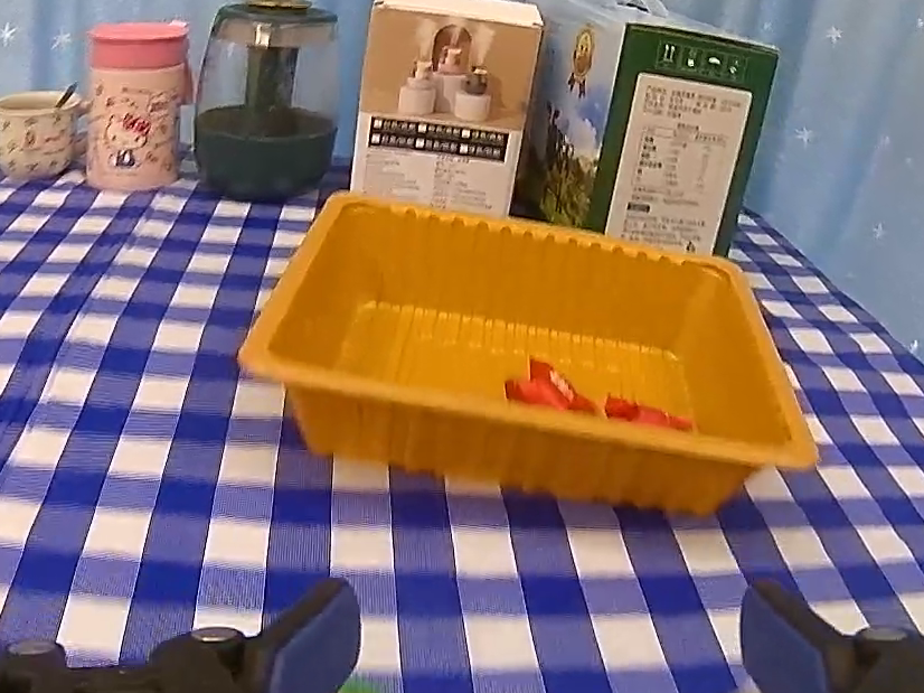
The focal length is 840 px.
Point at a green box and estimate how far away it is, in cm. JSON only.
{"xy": [652, 103], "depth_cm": 57.0}
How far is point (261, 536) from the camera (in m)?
0.35
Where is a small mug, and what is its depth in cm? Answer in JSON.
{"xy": [30, 129], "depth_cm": 59.7}
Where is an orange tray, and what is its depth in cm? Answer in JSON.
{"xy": [397, 326], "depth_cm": 52.3}
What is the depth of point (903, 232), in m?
0.97
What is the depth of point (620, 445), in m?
0.38
